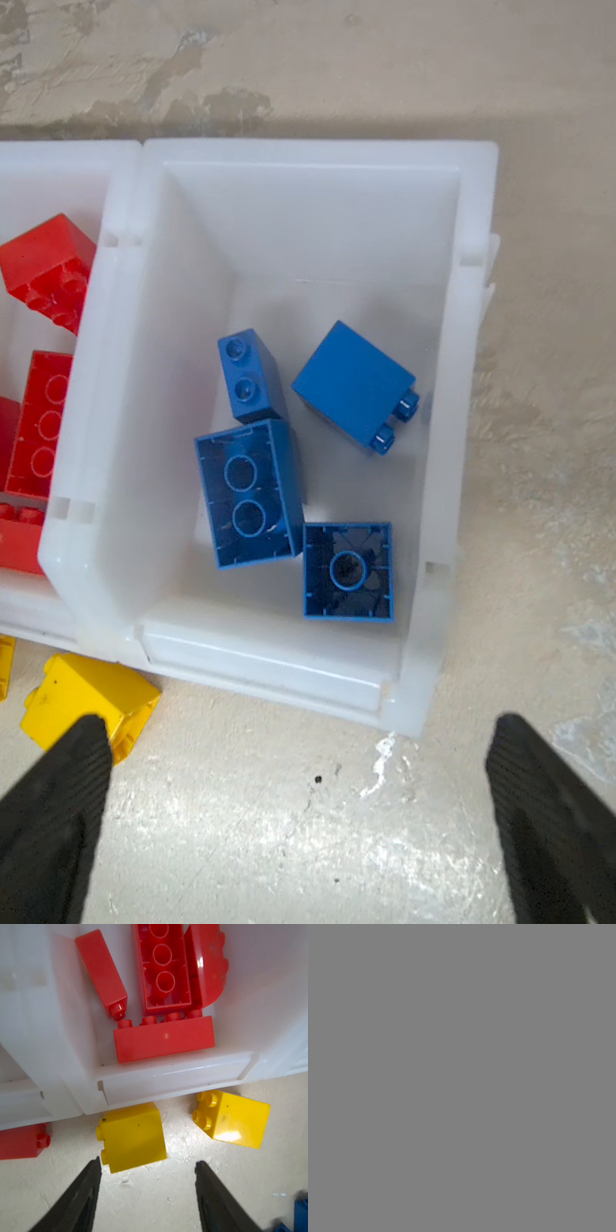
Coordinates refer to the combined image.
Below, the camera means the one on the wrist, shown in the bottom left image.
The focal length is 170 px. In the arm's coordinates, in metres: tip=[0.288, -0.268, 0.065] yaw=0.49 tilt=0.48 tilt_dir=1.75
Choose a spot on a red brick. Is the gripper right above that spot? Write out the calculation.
Red brick: at (10, 1145)
Spot straight below the gripper: (147, 1158)
Gap right in the picture ≈ -0.088 m
Gap up in the picture ≈ 0.006 m
Picture right, in the arm's axes = (cos(yaw), sin(yaw)) = (cos(0.49), sin(0.49)) = (0.882, 0.471)
Picture up, in the arm's axes = (-sin(yaw), cos(yaw)) = (-0.471, 0.882)
Move = gap right × picture right + gap up × picture up = -0.088 × (0.882, 0.471) + 0.006 × (-0.471, 0.882) = (-0.080, -0.036) m
Goal = tip + move = (0.288, -0.268) + (-0.080, -0.036) = (0.208, -0.304) m
Distance to move = √((-0.080)² + (-0.036)²) = 0.088 m
Lined up (within 0.02 m)? 0.088 ≥ 0.02, so no
